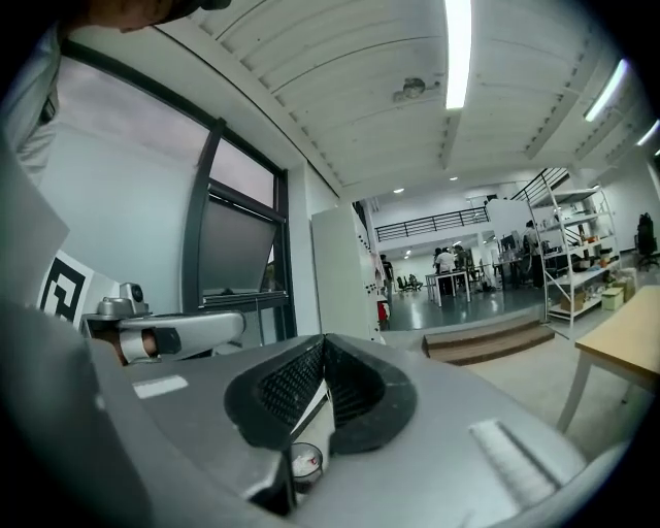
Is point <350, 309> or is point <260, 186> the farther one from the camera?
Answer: Point <260, 186>, it's more distant.
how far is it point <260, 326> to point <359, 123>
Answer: Looks like 2.33 m.
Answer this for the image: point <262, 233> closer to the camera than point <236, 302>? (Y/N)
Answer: N
